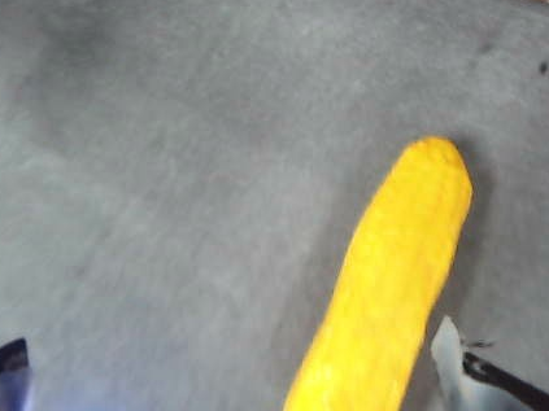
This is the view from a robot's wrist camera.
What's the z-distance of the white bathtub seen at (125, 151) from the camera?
Not found.
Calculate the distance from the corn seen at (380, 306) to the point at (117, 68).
About 18.9 centimetres.
